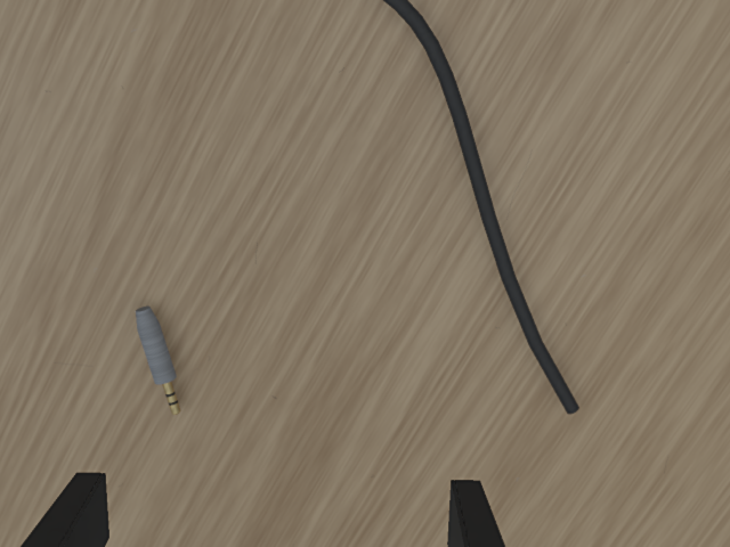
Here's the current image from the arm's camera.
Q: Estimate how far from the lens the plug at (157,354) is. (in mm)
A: About 314 mm.
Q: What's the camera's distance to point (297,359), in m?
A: About 0.325 m.
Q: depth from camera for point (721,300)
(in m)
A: About 0.324 m.
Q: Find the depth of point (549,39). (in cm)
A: About 29.5 cm.
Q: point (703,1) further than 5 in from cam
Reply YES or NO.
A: YES.
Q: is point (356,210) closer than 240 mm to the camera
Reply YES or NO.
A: NO.
